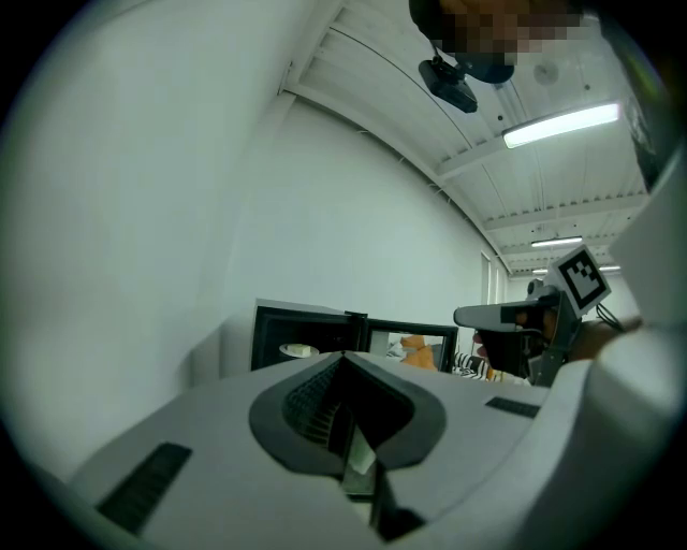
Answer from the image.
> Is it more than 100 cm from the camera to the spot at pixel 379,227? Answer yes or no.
Yes
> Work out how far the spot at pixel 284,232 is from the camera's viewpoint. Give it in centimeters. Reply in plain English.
Estimated at 94.0 cm.
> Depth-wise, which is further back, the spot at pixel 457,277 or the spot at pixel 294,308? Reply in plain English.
The spot at pixel 457,277 is the farther one.
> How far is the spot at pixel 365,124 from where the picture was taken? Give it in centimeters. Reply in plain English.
The spot at pixel 365,124 sits about 116.4 cm away.
